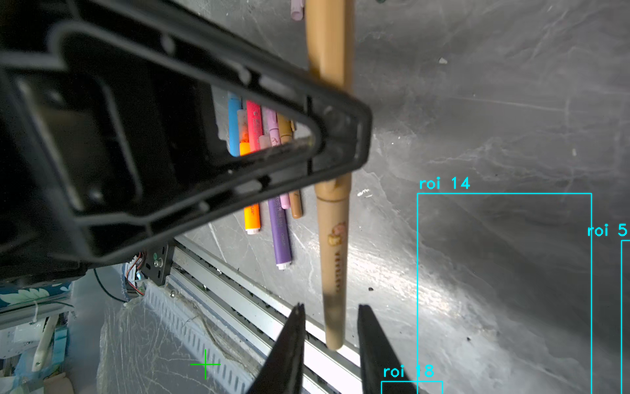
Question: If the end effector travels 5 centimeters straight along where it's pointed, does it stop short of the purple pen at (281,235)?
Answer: Yes

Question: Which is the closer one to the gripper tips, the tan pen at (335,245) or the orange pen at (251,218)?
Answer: tan pen

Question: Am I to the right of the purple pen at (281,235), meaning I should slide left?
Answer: Yes

